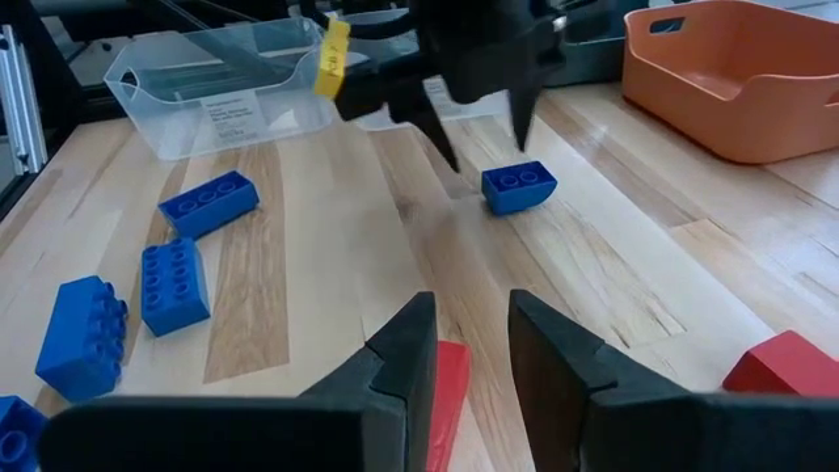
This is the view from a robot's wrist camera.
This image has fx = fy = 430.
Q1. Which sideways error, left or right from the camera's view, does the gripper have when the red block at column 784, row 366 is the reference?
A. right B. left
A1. B.

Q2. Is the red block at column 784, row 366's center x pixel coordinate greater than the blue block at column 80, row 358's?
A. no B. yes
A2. B.

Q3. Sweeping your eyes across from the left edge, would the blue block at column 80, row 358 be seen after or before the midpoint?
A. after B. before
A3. B.

